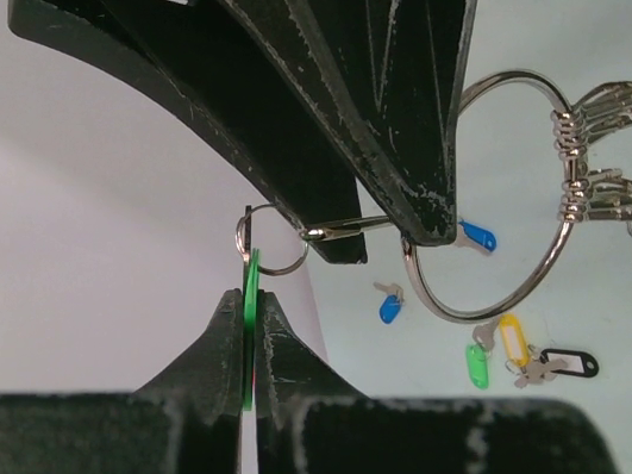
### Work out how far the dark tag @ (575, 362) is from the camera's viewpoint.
447 millimeters

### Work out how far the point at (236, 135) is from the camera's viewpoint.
144 millimeters

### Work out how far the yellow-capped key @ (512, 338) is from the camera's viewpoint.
496 millimeters

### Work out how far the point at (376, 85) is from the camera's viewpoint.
123 millimeters

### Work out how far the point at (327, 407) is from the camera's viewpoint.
34 millimeters

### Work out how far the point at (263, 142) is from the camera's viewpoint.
146 millimeters

